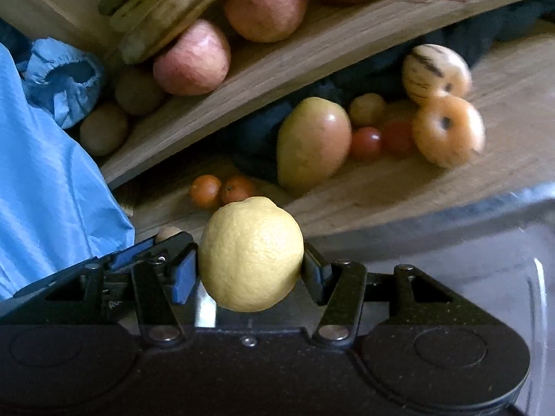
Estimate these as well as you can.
The yellow fruit at (251, 249) is approximately 4.6 centimetres in width.
